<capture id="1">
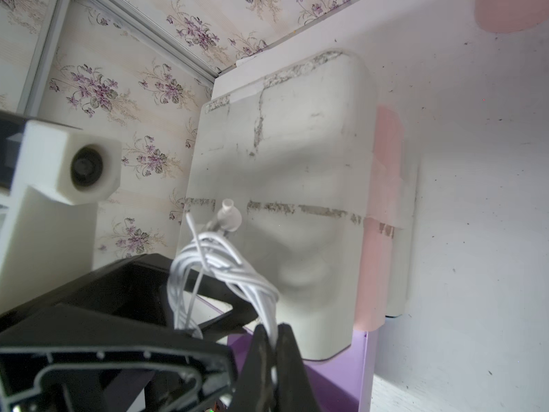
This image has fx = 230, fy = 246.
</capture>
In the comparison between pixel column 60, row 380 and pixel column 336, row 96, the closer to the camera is pixel column 60, row 380.
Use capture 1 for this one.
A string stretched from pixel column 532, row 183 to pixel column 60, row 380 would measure 39.3 cm.
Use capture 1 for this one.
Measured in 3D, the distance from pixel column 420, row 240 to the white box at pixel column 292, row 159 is 23.4 cm.
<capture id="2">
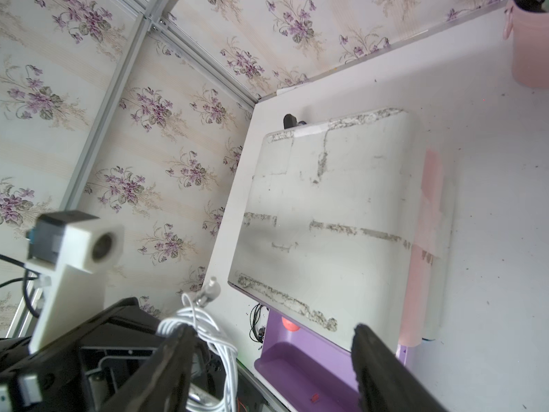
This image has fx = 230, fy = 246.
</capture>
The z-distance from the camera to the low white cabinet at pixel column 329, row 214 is 21.6 cm.
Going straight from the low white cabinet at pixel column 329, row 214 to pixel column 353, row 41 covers 53.4 cm.
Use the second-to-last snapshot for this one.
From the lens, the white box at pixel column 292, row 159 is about 16.5 cm away.
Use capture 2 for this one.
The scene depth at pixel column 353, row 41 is 56.6 cm.
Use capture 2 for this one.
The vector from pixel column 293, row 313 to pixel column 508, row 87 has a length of 43.1 cm.
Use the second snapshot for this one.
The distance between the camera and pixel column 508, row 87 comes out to 34.7 cm.
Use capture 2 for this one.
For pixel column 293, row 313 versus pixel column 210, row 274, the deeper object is pixel column 210, row 274.
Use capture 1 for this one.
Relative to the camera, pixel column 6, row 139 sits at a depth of 9.1 cm.
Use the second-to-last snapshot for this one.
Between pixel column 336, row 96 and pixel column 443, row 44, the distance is 30.5 cm.
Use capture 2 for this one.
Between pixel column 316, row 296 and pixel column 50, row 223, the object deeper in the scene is pixel column 316, row 296.
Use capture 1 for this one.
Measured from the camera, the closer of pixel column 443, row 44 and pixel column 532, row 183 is pixel column 532, row 183.
